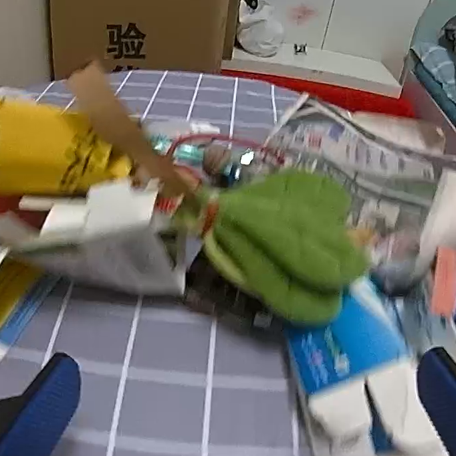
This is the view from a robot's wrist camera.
Looking at the picture, what's the actual width of the green leaf-shaped cloth at [278, 239]? About 6.7cm.
At what distance from the camera does the green leaf-shaped cloth at [278, 239] appear? About 16.7cm.
Give me the range from the camera to the brown cardboard box at [134, 1]. About 85.0cm.
